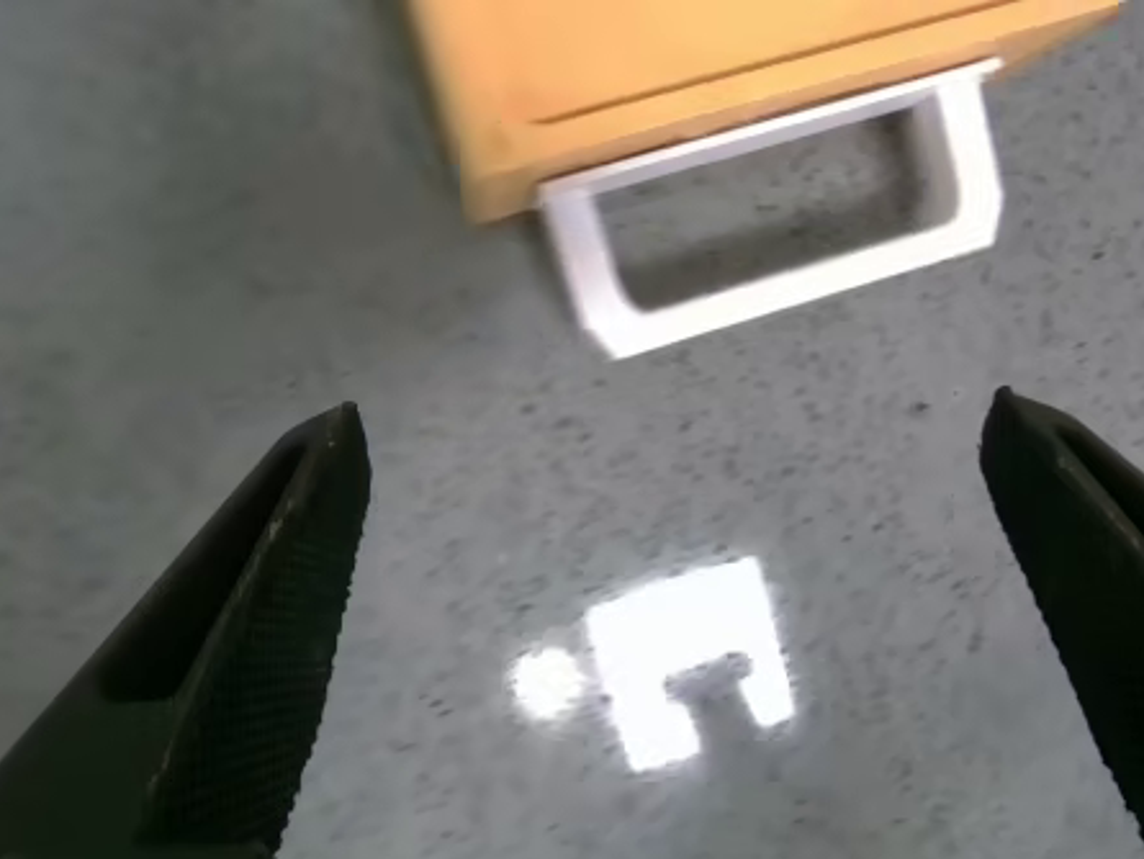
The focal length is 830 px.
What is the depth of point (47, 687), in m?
0.28
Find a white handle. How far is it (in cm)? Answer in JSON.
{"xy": [628, 330], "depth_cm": 25.8}
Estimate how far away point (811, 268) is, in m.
0.27
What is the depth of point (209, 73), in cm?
27.2
